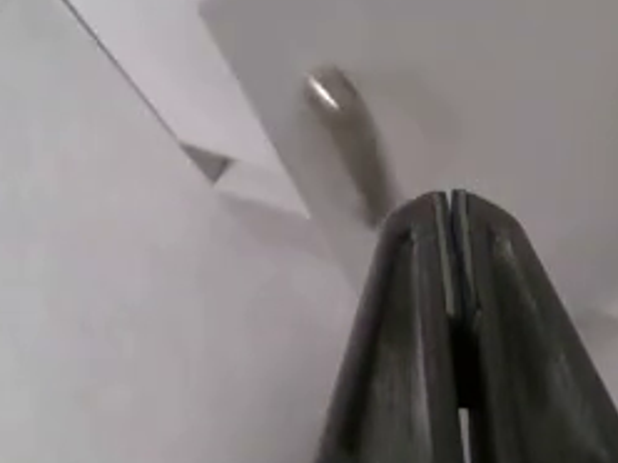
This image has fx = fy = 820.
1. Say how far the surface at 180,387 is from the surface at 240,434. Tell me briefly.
Around 10.5 cm, point to point.
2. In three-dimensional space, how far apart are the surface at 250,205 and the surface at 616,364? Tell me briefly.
About 53.5 cm apart.
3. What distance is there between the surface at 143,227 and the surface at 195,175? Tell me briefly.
About 10.4 cm.
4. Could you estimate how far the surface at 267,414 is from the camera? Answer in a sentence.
That's 106.4 cm.
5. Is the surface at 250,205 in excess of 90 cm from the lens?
Yes.
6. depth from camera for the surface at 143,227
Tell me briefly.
Roughly 118.0 cm.
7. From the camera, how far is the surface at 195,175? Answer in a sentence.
That's 118.4 cm.
